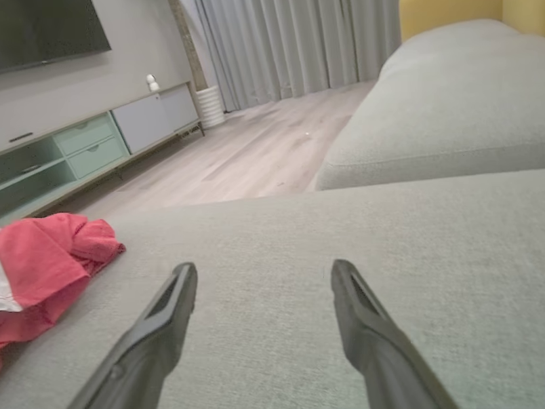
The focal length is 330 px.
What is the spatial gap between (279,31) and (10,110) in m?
2.603

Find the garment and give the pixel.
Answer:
(9, 293)

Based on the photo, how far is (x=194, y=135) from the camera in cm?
340.2

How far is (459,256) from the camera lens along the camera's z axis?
0.754 feet

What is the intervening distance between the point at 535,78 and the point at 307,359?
75.6 centimetres

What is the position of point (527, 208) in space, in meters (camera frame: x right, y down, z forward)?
(0.199, 0.003, 0.266)

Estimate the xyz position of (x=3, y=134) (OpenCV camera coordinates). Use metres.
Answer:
(-1.640, -0.429, 2.000)

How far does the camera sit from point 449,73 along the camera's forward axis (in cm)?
86.9

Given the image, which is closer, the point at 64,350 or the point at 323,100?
the point at 64,350

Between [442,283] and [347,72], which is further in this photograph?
[347,72]

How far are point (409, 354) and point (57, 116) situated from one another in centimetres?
280.8

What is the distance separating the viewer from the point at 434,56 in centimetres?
118.2

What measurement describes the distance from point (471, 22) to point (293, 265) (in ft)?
8.123

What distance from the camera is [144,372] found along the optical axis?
0.214ft

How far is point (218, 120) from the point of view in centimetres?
353.5

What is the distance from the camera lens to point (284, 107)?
345.5 centimetres

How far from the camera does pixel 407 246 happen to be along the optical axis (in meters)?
0.257

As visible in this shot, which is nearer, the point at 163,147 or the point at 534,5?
the point at 534,5
